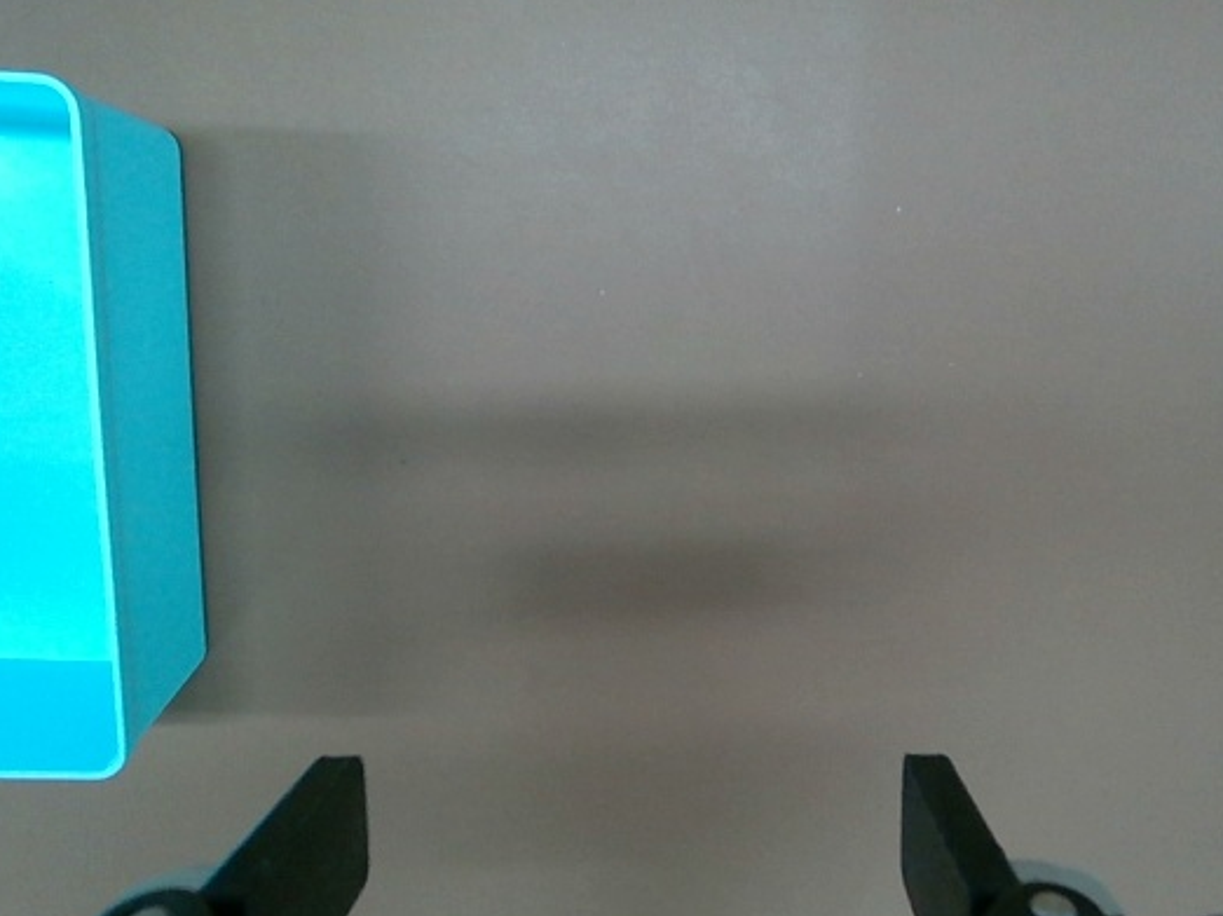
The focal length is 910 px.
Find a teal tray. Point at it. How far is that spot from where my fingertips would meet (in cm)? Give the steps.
Where the fingertips would meet: at (636, 770), depth ≈ 16.4 cm
Teal tray: at (148, 441), depth ≈ 44.3 cm
Forward = object depth - fingertip depth = 44.3 - 16.4 = 27.9 cm
Right of the fingertips ≈ -25.8 cm
Down from the fingertips ≈ -5.5 cm
Straight-line distance = √(forward² + right² + down²) = √(27.9² + (-25.8)² + (-5.5)²) = 38.4 cm
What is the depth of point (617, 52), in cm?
46.4
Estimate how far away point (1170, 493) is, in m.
0.531
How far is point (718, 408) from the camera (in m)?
0.507
